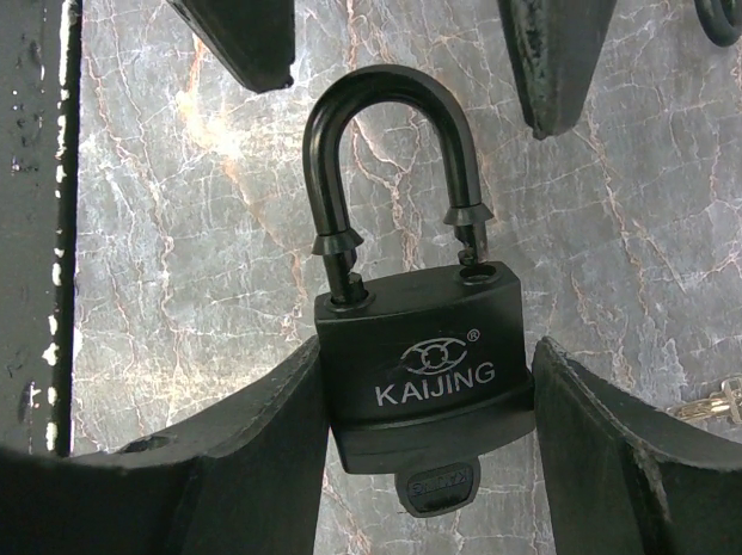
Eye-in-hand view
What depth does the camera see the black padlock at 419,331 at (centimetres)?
12.6
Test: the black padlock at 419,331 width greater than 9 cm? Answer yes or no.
no
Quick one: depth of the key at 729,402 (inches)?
8.2
